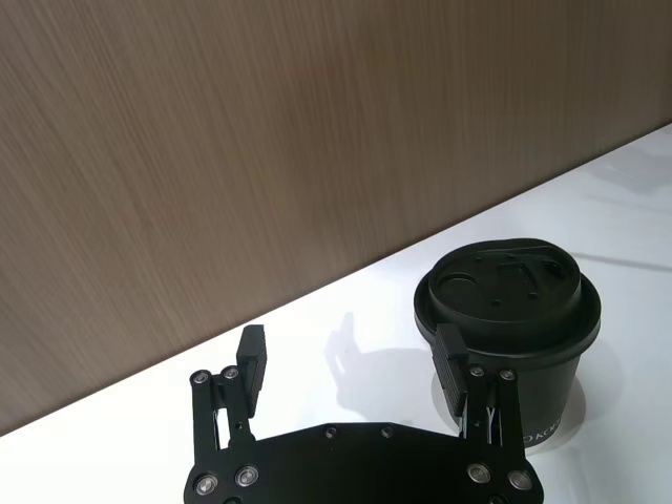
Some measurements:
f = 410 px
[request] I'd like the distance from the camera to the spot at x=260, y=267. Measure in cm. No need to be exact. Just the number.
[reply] 39
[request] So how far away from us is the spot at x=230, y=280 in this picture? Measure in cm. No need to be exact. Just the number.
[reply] 38
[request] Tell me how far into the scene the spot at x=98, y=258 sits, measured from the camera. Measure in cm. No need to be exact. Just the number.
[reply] 32
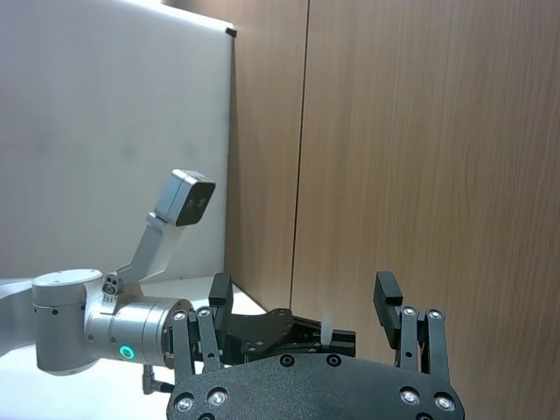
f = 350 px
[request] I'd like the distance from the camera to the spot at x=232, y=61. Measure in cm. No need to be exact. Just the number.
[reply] 91
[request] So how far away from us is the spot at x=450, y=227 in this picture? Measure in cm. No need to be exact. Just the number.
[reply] 39
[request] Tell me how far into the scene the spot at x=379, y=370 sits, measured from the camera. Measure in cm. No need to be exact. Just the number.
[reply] 11
